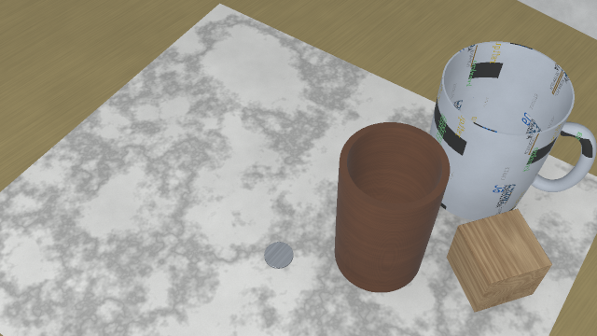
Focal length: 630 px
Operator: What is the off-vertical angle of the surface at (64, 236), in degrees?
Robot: 90
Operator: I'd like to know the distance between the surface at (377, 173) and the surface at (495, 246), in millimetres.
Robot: 96
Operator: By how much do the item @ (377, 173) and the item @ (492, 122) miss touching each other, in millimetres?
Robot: 30
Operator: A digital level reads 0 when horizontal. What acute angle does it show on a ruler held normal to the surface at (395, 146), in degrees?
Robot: 0
